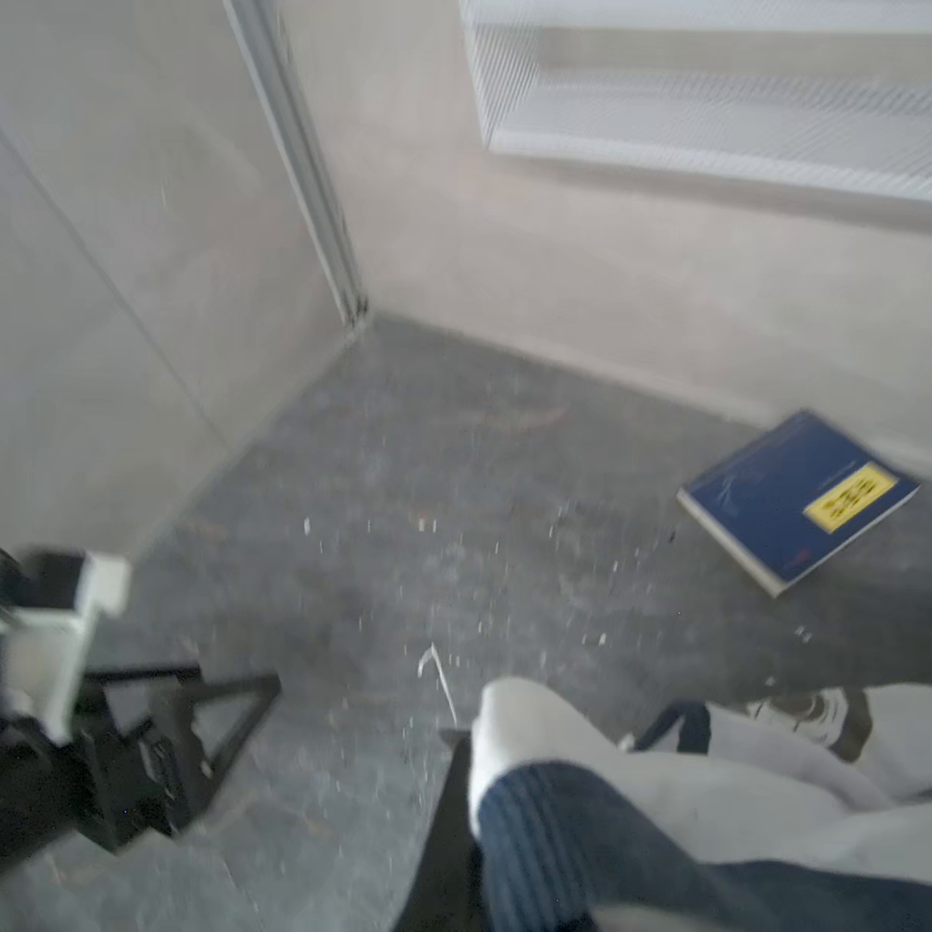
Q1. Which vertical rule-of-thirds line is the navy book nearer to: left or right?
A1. right

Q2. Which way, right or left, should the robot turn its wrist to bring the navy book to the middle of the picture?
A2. right

